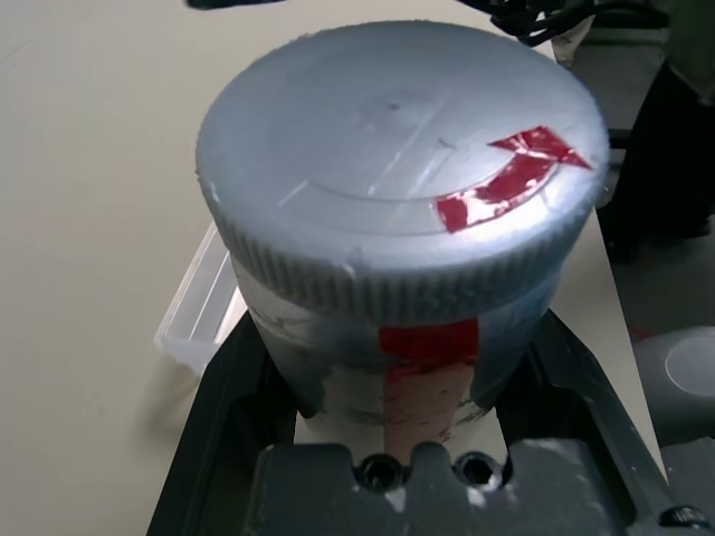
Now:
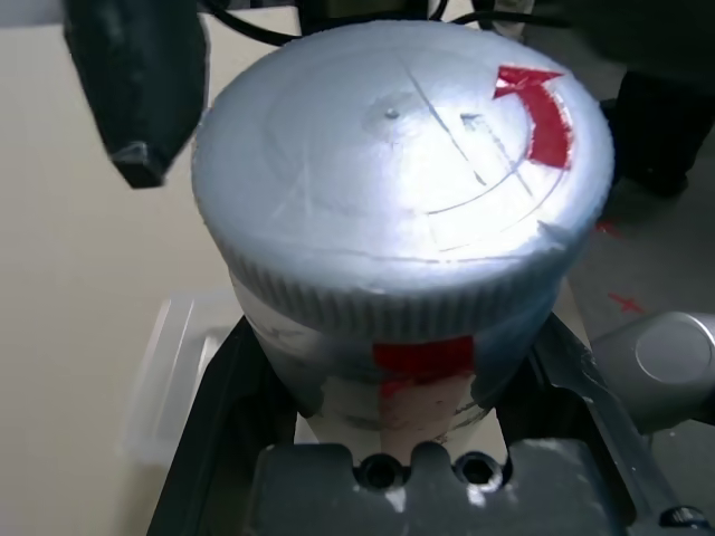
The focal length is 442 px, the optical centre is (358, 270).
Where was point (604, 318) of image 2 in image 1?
hidden
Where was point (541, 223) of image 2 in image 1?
moved
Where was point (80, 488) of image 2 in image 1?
[114, 373]
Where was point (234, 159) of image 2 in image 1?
moved
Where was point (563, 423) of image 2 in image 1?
on the gripper
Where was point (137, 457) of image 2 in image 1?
[172, 355]
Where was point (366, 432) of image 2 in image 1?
on the gripper
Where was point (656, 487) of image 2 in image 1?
on the gripper
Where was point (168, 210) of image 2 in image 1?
hidden
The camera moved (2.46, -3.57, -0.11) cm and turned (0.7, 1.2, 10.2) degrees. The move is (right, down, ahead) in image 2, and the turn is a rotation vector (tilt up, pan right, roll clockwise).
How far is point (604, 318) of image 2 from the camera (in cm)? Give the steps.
In image 1: hidden, so can't triangulate
Depth ≈ 104.1 cm
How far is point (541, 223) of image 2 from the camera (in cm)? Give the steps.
In image 1: it moved, so can't triangulate
Depth ≈ 5.5 cm
